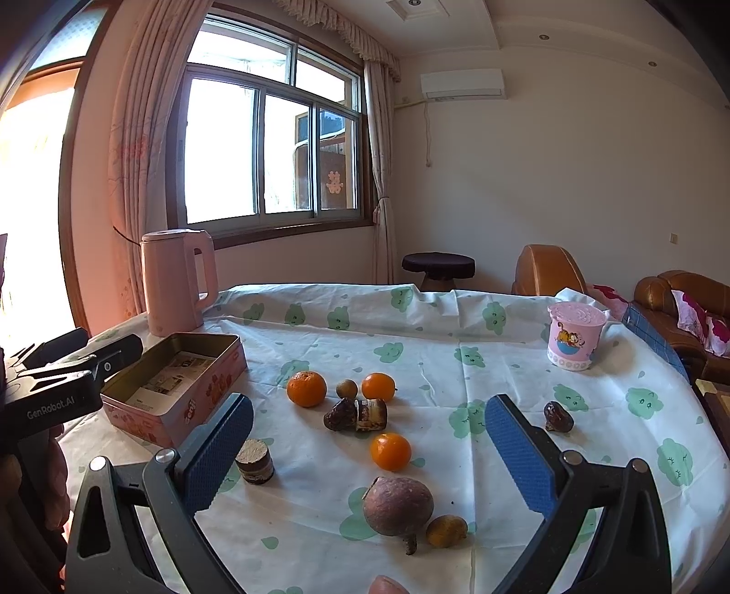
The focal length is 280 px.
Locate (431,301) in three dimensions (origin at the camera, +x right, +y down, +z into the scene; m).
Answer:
(0.118, -0.024, 0.514)

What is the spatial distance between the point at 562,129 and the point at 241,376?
2.85m

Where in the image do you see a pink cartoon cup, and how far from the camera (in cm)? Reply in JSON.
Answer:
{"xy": [576, 338], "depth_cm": 33.2}

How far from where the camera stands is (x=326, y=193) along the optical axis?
82.02 inches

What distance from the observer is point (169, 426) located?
21.7 centimetres

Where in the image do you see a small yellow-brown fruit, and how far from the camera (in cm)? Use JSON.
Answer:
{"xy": [446, 531], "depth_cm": 14.4}

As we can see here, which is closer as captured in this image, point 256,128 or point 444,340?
point 444,340

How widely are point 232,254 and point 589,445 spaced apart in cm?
158.1

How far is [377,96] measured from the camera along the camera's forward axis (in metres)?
1.96

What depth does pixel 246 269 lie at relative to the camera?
1461 mm

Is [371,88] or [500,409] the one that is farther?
[371,88]

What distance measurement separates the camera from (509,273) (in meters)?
2.33

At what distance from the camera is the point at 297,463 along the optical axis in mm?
233

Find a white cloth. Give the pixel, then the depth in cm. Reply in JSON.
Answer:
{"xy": [434, 329], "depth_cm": 48.4}

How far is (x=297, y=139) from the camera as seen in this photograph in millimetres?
1696

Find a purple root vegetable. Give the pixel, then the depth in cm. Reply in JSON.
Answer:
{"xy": [398, 506], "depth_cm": 15.1}

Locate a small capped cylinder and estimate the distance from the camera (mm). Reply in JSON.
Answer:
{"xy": [256, 460], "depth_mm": 199}

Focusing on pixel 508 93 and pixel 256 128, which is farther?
pixel 508 93

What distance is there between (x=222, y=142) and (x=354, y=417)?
1648mm

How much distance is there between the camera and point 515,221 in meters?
2.15

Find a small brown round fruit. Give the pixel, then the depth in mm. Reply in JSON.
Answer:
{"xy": [347, 389], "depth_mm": 324}

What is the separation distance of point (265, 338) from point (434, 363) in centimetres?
29.7

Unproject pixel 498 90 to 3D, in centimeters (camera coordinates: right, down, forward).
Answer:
(115.1, -197.8, 167.8)
